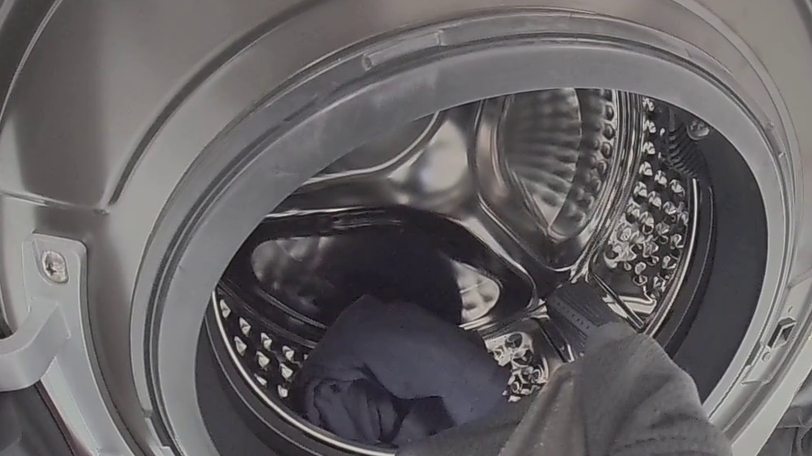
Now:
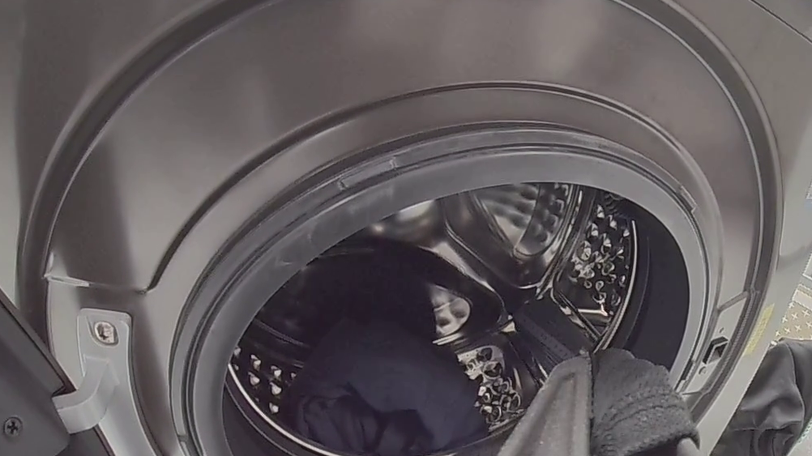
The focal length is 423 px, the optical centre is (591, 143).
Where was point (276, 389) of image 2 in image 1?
[287, 372]
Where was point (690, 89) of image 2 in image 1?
[784, 4]
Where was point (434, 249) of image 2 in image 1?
[464, 222]
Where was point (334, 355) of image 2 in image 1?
[350, 334]
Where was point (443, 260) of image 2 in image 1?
[473, 235]
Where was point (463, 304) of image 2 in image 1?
[492, 287]
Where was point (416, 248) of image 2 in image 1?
[444, 220]
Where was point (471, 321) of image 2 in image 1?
[500, 305]
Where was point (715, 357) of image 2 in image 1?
[780, 341]
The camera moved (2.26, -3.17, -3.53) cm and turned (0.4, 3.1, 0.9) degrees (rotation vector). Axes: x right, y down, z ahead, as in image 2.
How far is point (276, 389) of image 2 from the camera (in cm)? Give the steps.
Match in image 1: (287, 372)
Lens distortion: too large to triangulate
Depth ≈ 34.2 cm
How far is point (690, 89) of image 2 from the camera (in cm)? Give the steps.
Match in image 1: (784, 4)
Lens distortion: too large to triangulate
Depth ≈ 20.2 cm
